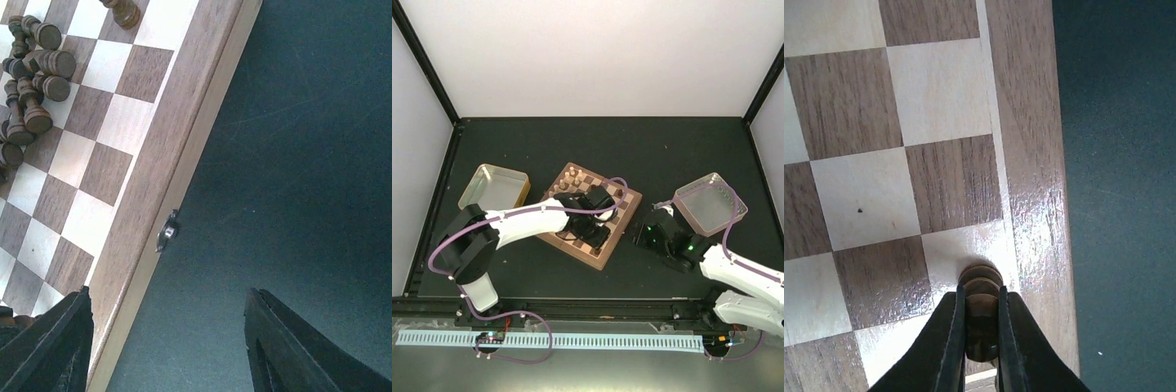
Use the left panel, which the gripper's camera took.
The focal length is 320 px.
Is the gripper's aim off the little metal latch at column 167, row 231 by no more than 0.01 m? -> Nope
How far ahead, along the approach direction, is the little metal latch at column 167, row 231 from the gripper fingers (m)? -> 0.082
